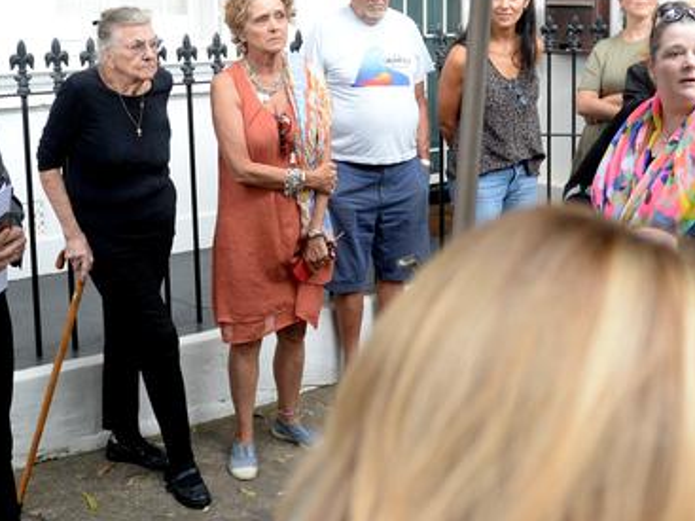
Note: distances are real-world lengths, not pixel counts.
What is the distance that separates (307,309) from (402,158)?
859 millimetres

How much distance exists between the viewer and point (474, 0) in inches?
86.5

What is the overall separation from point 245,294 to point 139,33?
3.71ft

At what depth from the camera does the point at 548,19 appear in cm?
763

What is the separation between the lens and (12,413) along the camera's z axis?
4.97 meters

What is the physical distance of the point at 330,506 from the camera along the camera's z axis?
1154 mm

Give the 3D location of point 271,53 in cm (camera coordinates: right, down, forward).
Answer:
(-30, -82, 490)

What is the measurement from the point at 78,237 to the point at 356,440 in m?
3.60

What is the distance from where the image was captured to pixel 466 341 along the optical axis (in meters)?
1.10

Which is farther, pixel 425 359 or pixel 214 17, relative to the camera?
pixel 214 17

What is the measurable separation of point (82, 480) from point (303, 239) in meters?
1.30

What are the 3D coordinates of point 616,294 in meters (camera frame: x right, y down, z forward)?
(0.24, 0.03, 1.12)

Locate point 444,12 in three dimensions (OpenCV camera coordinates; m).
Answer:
(0.68, -1.74, 8.65)

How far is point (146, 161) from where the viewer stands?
461cm

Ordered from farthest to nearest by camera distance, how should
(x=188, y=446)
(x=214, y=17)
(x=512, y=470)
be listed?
(x=214, y=17)
(x=188, y=446)
(x=512, y=470)

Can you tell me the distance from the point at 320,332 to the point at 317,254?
93 cm

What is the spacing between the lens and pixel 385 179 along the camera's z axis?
5491 millimetres

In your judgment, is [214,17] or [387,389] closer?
[387,389]

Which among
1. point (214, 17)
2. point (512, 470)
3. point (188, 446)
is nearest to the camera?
point (512, 470)

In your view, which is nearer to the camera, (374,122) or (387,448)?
(387,448)

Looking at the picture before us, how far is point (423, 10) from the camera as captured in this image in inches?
335

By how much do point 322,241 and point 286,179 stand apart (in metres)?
0.34

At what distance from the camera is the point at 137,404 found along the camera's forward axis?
5128 mm
